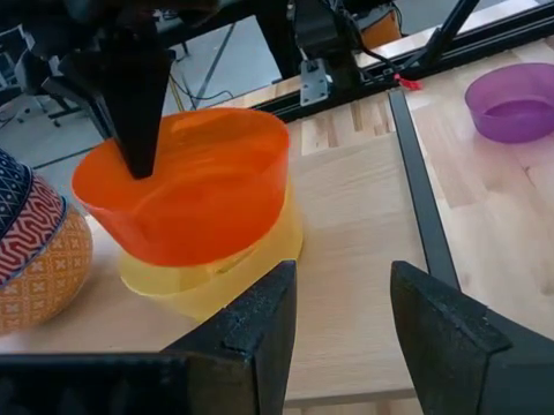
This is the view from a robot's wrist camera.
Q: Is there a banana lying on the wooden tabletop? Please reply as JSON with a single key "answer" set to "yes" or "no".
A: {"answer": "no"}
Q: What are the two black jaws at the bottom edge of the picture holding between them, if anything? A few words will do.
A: Nothing, they are open and empty
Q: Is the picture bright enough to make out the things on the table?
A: Yes, the scene is well lit and the things on the table are easy to make out.
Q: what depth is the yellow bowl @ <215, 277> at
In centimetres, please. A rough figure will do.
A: 20
